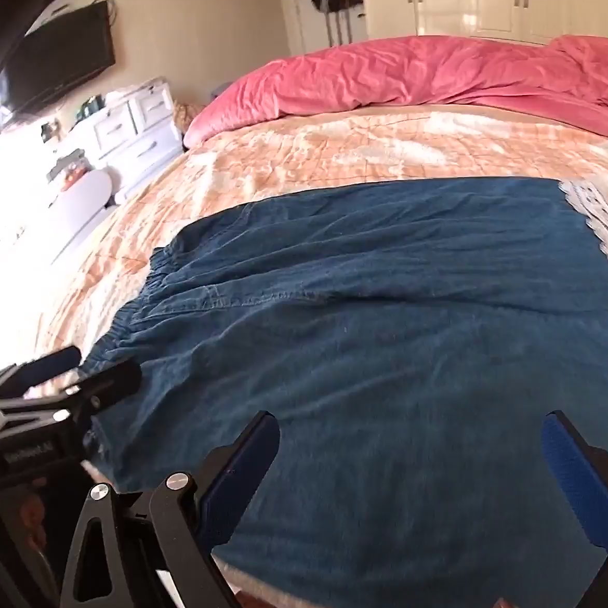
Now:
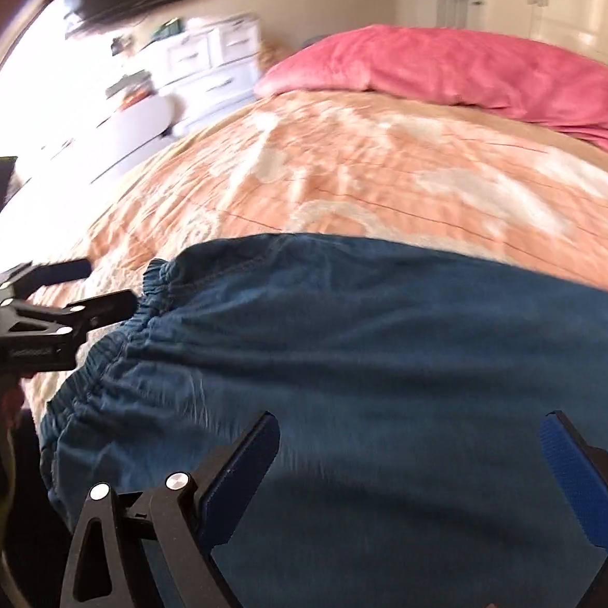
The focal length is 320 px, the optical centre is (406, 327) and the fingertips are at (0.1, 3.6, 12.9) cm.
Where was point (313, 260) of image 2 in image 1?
[275, 210]
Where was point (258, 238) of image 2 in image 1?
[232, 211]
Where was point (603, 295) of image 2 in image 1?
[483, 180]
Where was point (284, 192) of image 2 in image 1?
[240, 192]
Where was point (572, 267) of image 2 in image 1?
[458, 175]
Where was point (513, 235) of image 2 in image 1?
[410, 170]
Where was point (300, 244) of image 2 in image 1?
[264, 203]
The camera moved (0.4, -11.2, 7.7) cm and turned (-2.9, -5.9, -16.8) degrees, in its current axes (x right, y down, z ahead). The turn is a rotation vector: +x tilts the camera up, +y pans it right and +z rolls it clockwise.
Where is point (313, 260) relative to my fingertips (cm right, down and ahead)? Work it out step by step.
In image 1: (275, 210)
Lens distortion: too large to triangulate
Estimated depth ≈ 20.6 cm
Right of the camera ≈ -6.2 cm
Down from the camera ≈ -4.5 cm
Offset = (right, down, depth) − fingertips = (-6.2, -4.5, 20.6) − (0.1, 3.6, 12.9) = (-6.3, -8.1, 7.7) cm
If I closed now, would that point be between the fingertips? no
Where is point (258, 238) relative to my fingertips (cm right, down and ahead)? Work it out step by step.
In image 1: (232, 211)
Lens distortion: too large to triangulate
Estimated depth ≈ 21.4 cm
Right of the camera ≈ -11.0 cm
Down from the camera ≈ -6.7 cm
Offset = (right, down, depth) − fingertips = (-11.0, -6.7, 21.4) − (0.1, 3.6, 12.9) = (-11.1, -10.3, 8.5) cm
If I closed now, would that point be between the fingertips? no
